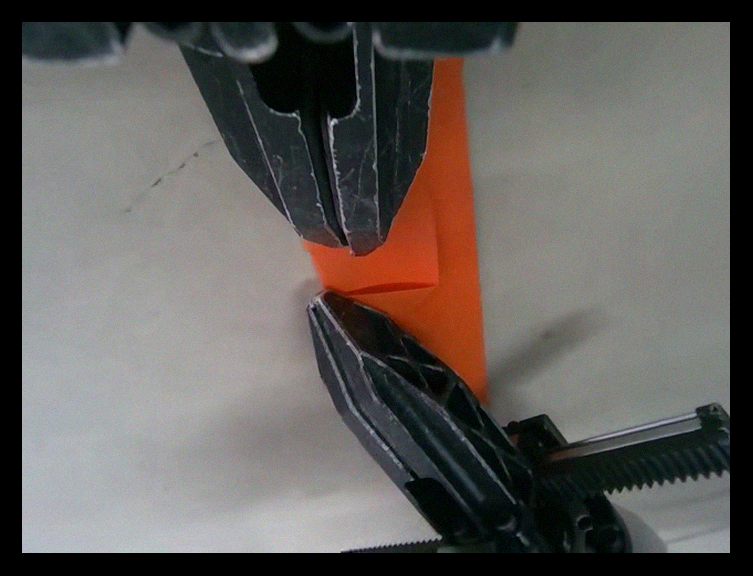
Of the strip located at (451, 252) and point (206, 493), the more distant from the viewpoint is point (206, 493).
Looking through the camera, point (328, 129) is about 0.060 meters away.
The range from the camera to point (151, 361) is 0.121 meters.
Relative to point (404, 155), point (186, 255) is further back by 0.039 meters.
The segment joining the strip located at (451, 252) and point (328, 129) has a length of 0.060 meters.
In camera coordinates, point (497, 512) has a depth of 0.105 meters.
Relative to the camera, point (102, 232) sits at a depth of 0.100 meters.
